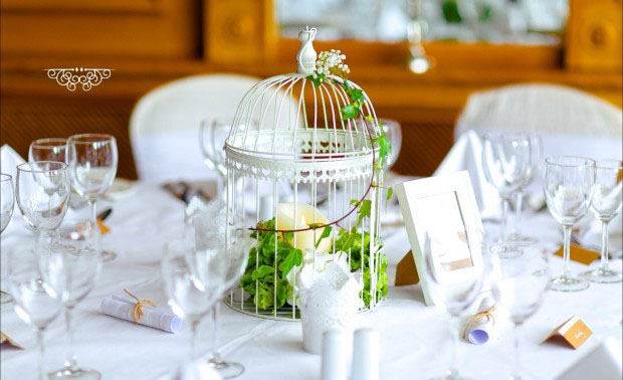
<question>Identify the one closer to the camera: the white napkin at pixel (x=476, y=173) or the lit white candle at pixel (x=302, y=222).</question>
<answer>the lit white candle</answer>
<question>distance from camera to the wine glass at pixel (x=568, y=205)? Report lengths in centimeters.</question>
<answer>about 188.3 cm</answer>
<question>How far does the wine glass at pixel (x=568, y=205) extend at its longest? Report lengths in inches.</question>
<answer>about 7.0 in</answer>
